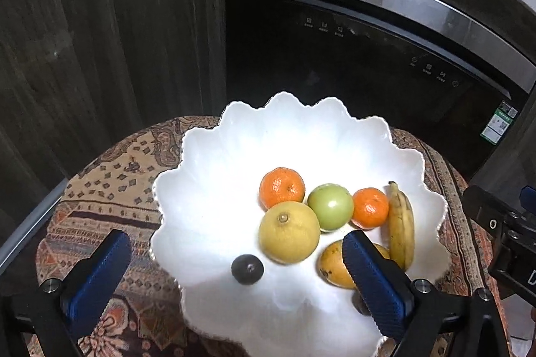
Question: How wide is the lemon located at (289, 232) from the gripper's point of view?
Answer: roughly 5.2 centimeters

Question: Which is farther from the spot the photo was taken from, the white scalloped bowl or the green fruit located at (331, 202)?
Answer: the green fruit

